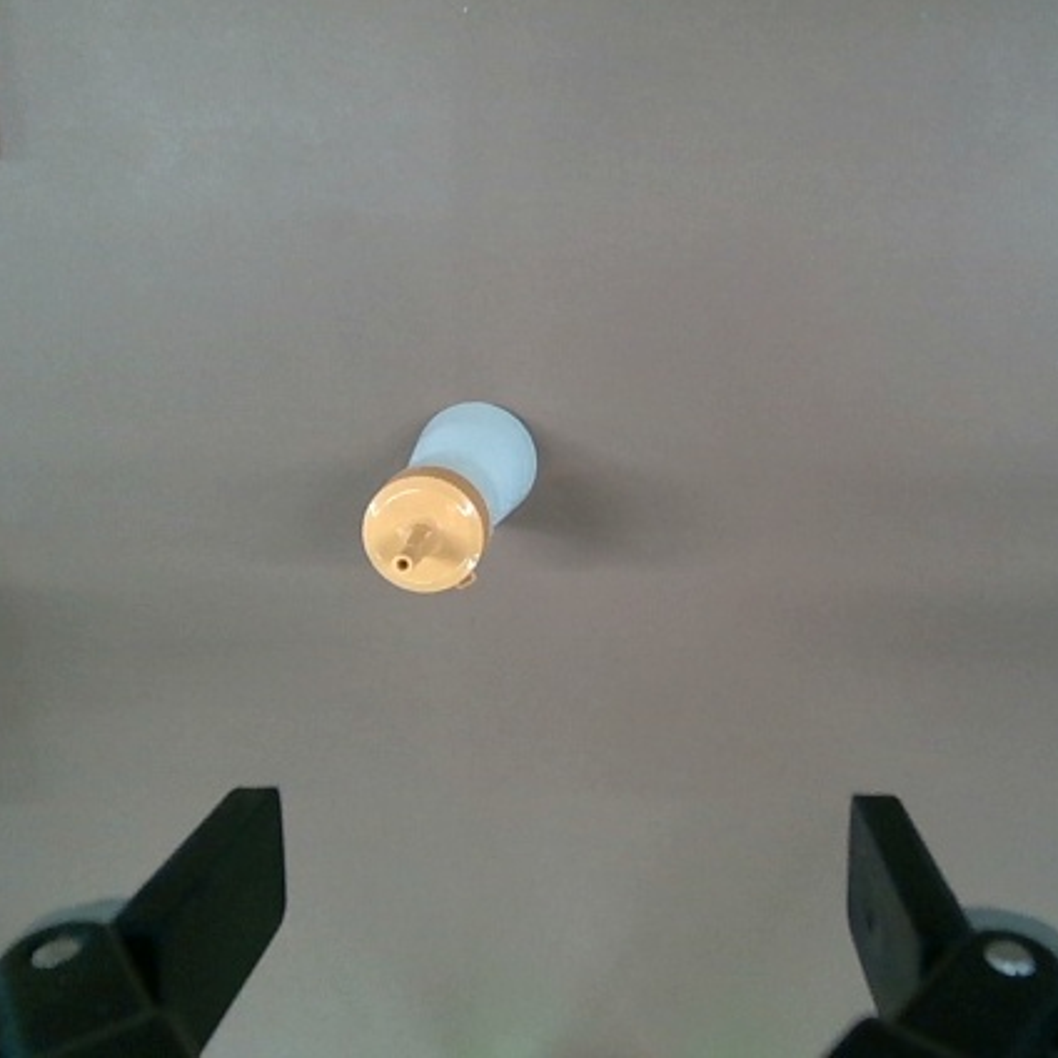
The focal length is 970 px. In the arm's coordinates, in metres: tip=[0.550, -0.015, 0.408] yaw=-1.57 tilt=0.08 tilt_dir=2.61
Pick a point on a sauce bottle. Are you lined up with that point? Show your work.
Sauce bottle: pixel (447, 515)
Going straight down, the gripper lands at: (640, 437)
Error right in the image ≈ -0.078 m
Error up in the image ≈ -0.008 m
Image right, in the arm's axes = (cos(yaw), sin(yaw)) = (cos(-1.57), sin(-1.57)) = (0.001, -1.000)
Image up, in the arm's axes = (-sin(yaw), cos(yaw)) = (1.000, 0.001)
Move = error right * image right + error up * image up = -0.078 * (0.001, -1.000) + (-0.008) * (1.000, 0.001) = (-0.008, 0.078) m
New position = tip + move = (0.550, -0.015) + (-0.008, 0.078) = (0.542, 0.063) m
Distance to move = sqrt((-0.008)^2 + 0.078^2) = 0.078 m
Lined up (within 0.02 m)? 0.078 >= 0.02, so no
